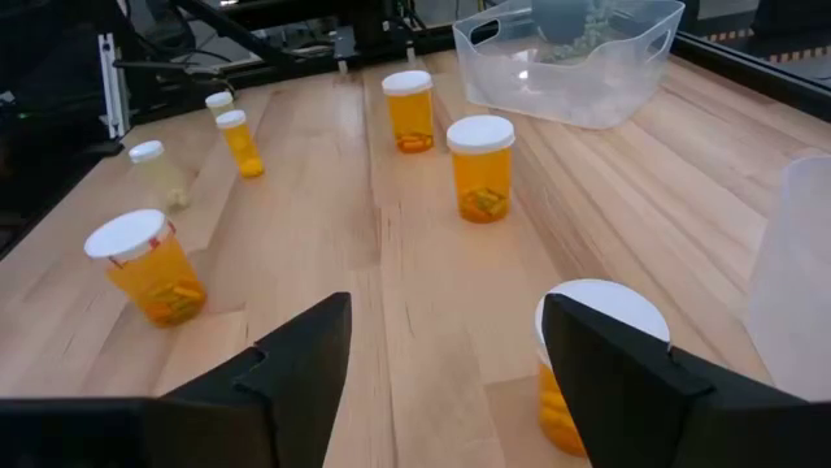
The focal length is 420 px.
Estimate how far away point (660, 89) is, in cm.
44.7
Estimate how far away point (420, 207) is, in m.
0.34
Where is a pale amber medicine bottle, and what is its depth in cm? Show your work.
Position in the image: (408, 85)
Opposite edges: (404, 71), (420, 151)
Size in the image = sqrt((420 - 404)**2 + (151 - 71)**2) = 82 px
Real size ~ 7.4 cm
Depth = focal length * real size / size in the image = 420 * 7.4 / 82 = 37.9 cm
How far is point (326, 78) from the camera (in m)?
0.64
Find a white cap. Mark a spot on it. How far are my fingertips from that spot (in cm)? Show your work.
Where the fingertips would meet: at (454, 309), depth ~ 10.9 cm
White cap: at (481, 135), depth ~ 27.7 cm
Ahead = object depth - fingertip depth = 27.7 - 10.9 = 16.8 cm
Right of the fingertips ~ 3.4 cm
Down from the fingertips ~ -8.6 cm
Distance = sqrt(ahead**2 + right**2 + down**2) = sqrt(16.8**2 + 3.4**2 + (-8.6)**2) = 19.2 cm
